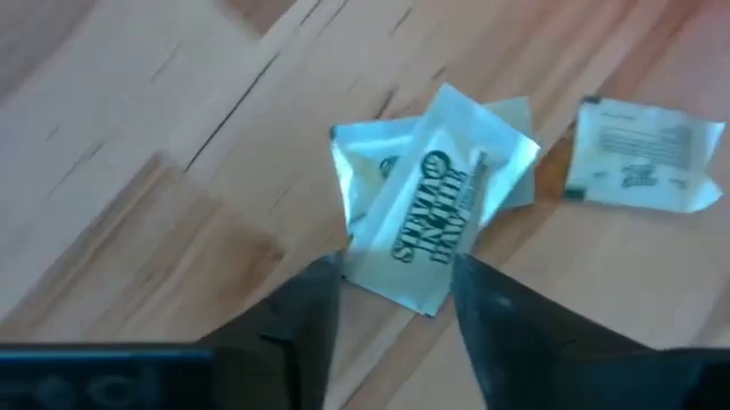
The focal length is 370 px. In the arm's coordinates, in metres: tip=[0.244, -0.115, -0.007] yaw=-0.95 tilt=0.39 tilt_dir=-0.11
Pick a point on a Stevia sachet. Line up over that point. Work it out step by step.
Stevia sachet: at (439, 211)
Spot straight below the gripper: (399, 271)
Gap right in the picture ~ 0.012 m
Gap up in the picture ~ 0.018 m
Picture right, in the arm's axes = (cos(yaw), sin(yaw)) = (cos(-0.95), sin(-0.95)) = (0.582, -0.813)
Picture up, in the arm's axes = (-sin(yaw), cos(yaw)) = (0.813, 0.582)
Move = gap right * picture right + gap up * picture up = 0.012 * (0.582, -0.813) + 0.018 * (0.813, 0.582) = (0.022, 0.001) m
Goal = tip + move = (0.244, -0.115) + (0.022, 0.001) = (0.266, -0.114) m
Length of the move = sqrt(0.022**2 + 0.001**2) = 0.022 m
Lined up before moving (within 0.02 m)? 0.022 >= 0.02, so no
